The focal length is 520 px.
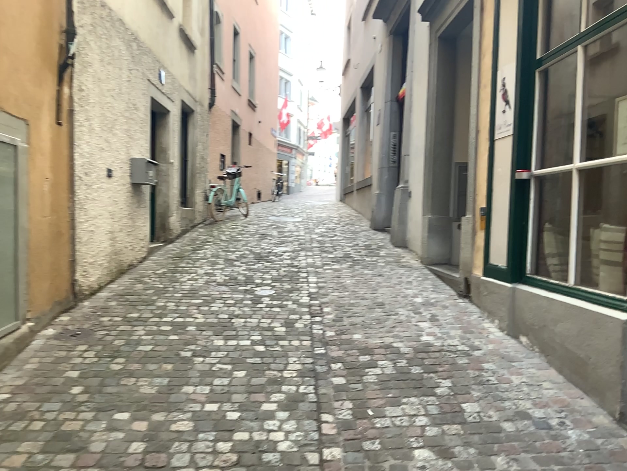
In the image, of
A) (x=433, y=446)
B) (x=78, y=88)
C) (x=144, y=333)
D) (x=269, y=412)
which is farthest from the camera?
(x=78, y=88)

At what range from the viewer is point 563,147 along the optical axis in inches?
147

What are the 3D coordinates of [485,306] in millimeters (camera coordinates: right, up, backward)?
(1444, -579, -4277)

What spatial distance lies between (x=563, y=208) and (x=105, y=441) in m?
3.27

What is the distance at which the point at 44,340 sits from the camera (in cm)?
363

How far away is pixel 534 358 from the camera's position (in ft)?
11.1

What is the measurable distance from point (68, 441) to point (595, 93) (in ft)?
13.3

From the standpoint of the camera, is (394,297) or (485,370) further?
(394,297)

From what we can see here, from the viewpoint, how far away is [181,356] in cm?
346

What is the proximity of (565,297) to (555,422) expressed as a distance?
32.7 inches

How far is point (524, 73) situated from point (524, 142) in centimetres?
48

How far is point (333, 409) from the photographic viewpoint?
2783 millimetres

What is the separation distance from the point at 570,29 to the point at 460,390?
2.47 m

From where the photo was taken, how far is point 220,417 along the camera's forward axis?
2676mm

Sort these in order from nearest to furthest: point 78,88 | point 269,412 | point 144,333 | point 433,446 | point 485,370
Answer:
point 433,446, point 269,412, point 485,370, point 144,333, point 78,88

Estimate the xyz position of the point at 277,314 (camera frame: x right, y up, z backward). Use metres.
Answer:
(-0.27, -0.66, -4.41)

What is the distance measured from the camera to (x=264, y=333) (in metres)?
3.93

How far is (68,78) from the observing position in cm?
430

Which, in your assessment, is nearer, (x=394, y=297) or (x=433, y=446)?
(x=433, y=446)

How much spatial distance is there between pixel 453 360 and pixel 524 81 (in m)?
2.04

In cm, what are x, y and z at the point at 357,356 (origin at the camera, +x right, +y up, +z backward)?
(33, -81, -352)

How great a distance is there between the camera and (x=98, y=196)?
16.1 feet
